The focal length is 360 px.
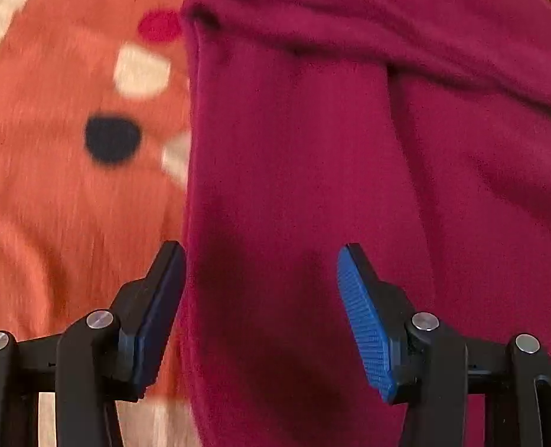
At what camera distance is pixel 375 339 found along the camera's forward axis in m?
0.083

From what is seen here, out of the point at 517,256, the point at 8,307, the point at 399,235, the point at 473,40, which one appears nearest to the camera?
the point at 8,307

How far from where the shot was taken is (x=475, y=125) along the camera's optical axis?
7.71 inches

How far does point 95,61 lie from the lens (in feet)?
0.519

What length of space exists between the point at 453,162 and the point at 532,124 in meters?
0.107

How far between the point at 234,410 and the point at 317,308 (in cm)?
5.3

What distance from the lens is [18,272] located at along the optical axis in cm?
12.2

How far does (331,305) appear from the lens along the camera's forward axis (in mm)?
147

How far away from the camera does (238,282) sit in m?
0.140

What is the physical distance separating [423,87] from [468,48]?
0.183ft

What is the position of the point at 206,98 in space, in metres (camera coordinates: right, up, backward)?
(-0.032, 0.058, -0.160)

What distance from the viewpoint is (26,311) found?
12.1 cm

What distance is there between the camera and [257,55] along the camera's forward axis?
0.173 m

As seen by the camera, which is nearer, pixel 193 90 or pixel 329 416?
pixel 329 416

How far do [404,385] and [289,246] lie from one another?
87 millimetres

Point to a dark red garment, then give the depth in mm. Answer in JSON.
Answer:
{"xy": [383, 110], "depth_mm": 174}

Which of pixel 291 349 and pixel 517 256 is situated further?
pixel 517 256

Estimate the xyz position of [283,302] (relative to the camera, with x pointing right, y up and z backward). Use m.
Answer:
(0.003, -0.032, -0.143)
